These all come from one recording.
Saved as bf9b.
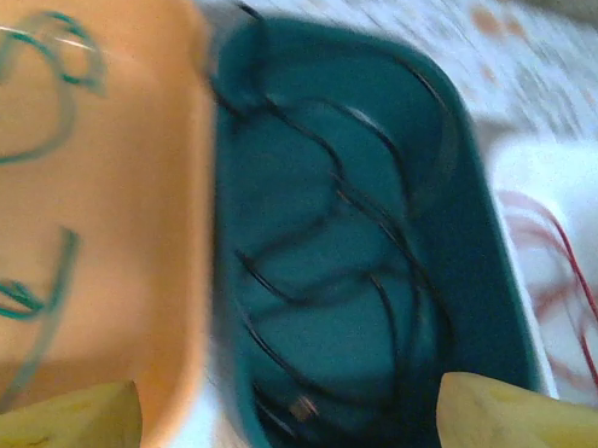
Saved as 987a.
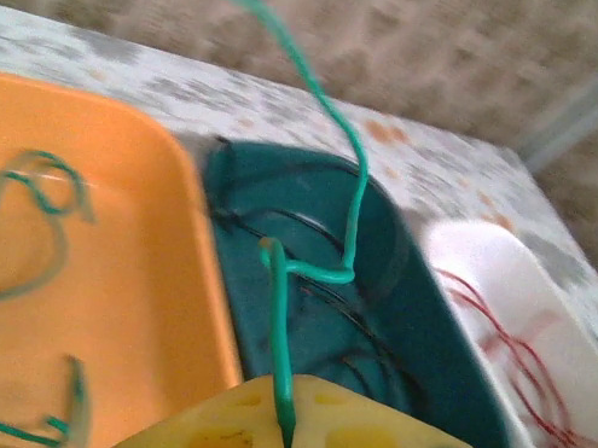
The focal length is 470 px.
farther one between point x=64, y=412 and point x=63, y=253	Point x=63, y=253.
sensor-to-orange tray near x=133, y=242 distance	28 centimeters.
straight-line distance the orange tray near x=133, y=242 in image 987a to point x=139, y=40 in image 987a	24 centimeters.
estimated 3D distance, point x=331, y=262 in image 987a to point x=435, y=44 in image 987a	33 centimeters.
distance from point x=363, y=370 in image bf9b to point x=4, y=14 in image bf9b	27 centimeters.
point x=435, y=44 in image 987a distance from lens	55 centimeters.
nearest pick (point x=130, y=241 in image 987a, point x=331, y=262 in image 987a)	Point x=130, y=241 in image 987a.
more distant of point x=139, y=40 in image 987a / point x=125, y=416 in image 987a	Point x=139, y=40 in image 987a.
